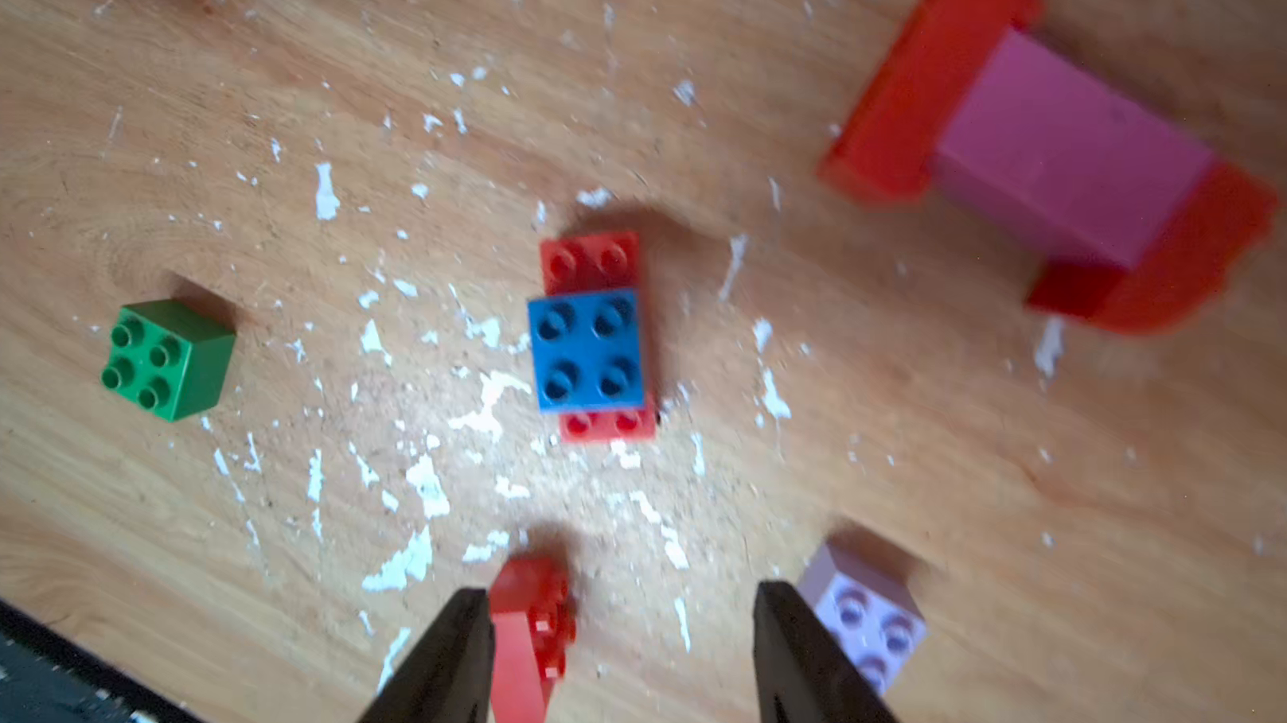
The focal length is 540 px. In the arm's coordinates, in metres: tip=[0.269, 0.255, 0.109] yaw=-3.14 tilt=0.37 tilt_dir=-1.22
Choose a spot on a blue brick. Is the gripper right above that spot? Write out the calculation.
Blue brick: pixel (591, 350)
Going straight down, the gripper lands at: (663, 426)
Error right in the image ~ -0.019 m
Error up in the image ~ 0.033 m
Image right, in the arm's axes = (cos(yaw), sin(yaw)) = (cos(-3.14), sin(-3.14)) = (-1.000, -0.002)
Image up, in the arm's axes = (-sin(yaw), cos(yaw)) = (0.002, -1.000)
Move = error right * image right + error up * image up = -0.019 * (-1.000, -0.002) + 0.033 * (0.002, -1.000) = (0.019, -0.033) m
Target = tip + move = (0.269, 0.255) + (0.019, -0.033) = (0.288, 0.222) m
Length of the move = sqrt(0.019**2 + (-0.033)**2) = 0.038 m
Lined up (within 0.02 m)? 0.038 >= 0.02, so no
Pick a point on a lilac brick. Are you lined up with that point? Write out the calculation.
Lilac brick: pixel (863, 612)
Going straight down, the gripper lands at: (663, 426)
Error right in the image ~ 0.066 m
Error up in the image ~ -0.047 m
Image right, in the arm's axes = (cos(yaw), sin(yaw)) = (cos(-3.14), sin(-3.14)) = (-1.000, -0.002)
Image up, in the arm's axes = (-sin(yaw), cos(yaw)) = (0.002, -1.000)
Move = error right * image right + error up * image up = 0.066 * (-1.000, -0.002) + (-0.047) * (0.002, -1.000) = (-0.066, 0.047) m
Target = tip + move = (0.269, 0.255) + (-0.066, 0.047) = (0.203, 0.302) m
Length of the move = sqrt((-0.066)**2 + 0.047**2) = 0.081 m
Lined up (within 0.02 m)? 0.081 >= 0.02, so no
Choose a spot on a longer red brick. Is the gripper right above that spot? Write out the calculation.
Longer red brick: pixel (591, 255)
Going straight down, the gripper lands at: (663, 426)
Error right in the image ~ -0.022 m
Error up in the image ~ 0.058 m
Image right, in the arm's axes = (cos(yaw), sin(yaw)) = (cos(-3.14), sin(-3.14)) = (-1.000, -0.002)
Image up, in the arm's axes = (-sin(yaw), cos(yaw)) = (0.002, -1.000)
Move = error right * image right + error up * image up = -0.022 * (-1.000, -0.002) + 0.058 * (0.002, -1.000) = (0.022, -0.058) m
Target = tip + move = (0.269, 0.255) + (0.022, -0.058) = (0.291, 0.197) m
Length of the move = sqrt(0.022**2 + (-0.058)**2) = 0.062 m
Lined up (within 0.02 m)? 0.062 >= 0.02, so no
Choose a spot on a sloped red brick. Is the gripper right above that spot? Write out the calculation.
Sloped red brick: pixel (530, 636)
Going straight down, the gripper lands at: (663, 426)
Error right in the image ~ -0.041 m
Error up in the image ~ -0.059 m
Image right, in the arm's axes = (cos(yaw), sin(yaw)) = (cos(-3.14), sin(-3.14)) = (-1.000, -0.002)
Image up, in the arm's axes = (-sin(yaw), cos(yaw)) = (0.002, -1.000)
Move = error right * image right + error up * image up = -0.041 * (-1.000, -0.002) + (-0.059) * (0.002, -1.000) = (0.041, 0.059) m
Target = tip + move = (0.269, 0.255) + (0.041, 0.059) = (0.310, 0.314) m
Length of the move = sqrt(0.041**2 + 0.059**2) = 0.072 m
Lined up (within 0.02 m)? 0.072 >= 0.02, so no
